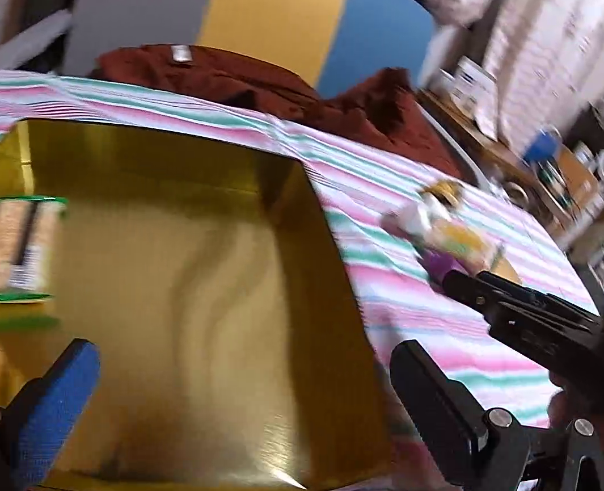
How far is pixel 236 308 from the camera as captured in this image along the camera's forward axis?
253mm

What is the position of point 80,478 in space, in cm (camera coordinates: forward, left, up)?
(12.7, 11.1, -12.8)

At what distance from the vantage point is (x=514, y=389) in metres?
0.322

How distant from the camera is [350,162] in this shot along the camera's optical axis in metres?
0.506

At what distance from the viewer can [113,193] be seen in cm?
27.3

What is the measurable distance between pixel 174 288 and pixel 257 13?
892 mm

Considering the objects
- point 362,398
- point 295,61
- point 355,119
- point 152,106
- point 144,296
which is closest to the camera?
point 362,398

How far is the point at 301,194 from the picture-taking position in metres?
0.321

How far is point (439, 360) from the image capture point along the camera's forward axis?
30.0 centimetres

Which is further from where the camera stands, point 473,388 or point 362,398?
point 473,388

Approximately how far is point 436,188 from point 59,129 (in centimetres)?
52.3

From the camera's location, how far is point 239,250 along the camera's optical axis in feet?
0.963

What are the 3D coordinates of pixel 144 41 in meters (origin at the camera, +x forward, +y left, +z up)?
(0.763, 0.410, 0.564)

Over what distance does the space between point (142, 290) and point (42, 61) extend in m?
0.979

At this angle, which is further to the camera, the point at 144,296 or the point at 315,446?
the point at 144,296

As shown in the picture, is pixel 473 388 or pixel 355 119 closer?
pixel 473 388

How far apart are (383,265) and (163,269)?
0.219 m

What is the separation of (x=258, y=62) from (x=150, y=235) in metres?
0.809

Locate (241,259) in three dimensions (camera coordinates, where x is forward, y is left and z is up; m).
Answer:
(0.287, 0.050, -0.012)

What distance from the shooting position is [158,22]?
2.448ft

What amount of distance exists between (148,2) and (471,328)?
101.3 centimetres

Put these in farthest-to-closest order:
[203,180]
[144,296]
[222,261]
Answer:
[203,180] → [222,261] → [144,296]

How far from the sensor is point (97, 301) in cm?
20.5
